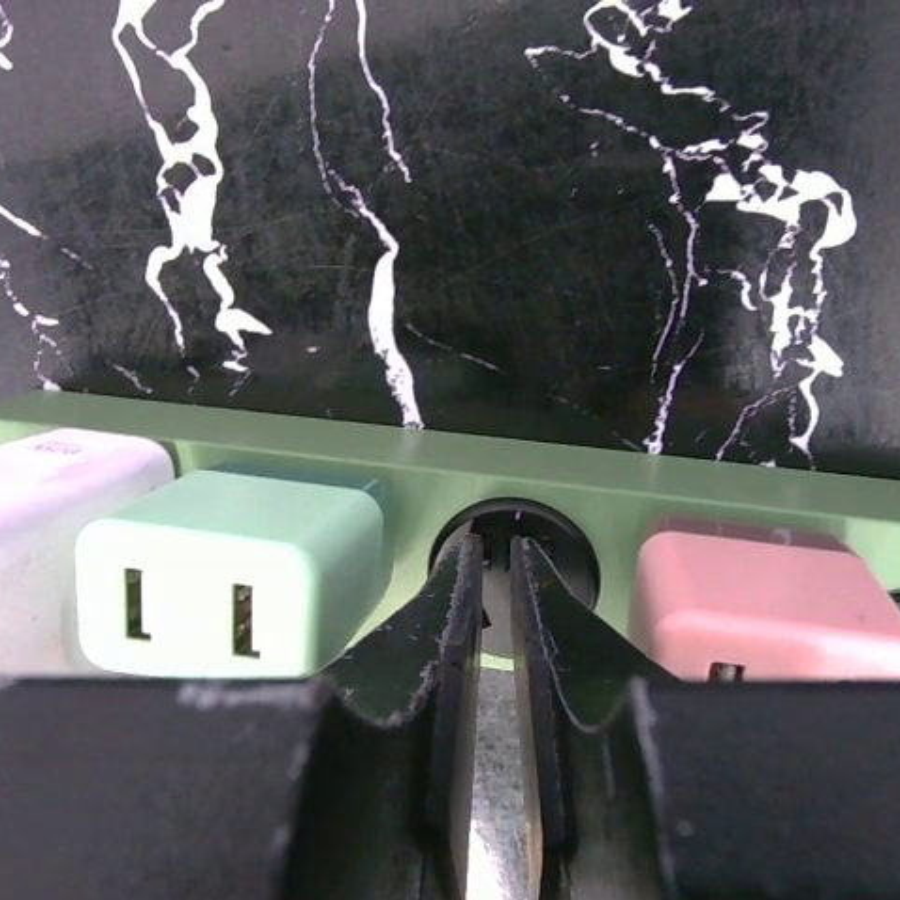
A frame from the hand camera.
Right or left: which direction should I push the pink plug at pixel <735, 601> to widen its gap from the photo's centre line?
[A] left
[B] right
B
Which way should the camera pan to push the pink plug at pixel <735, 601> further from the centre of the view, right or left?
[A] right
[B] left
B
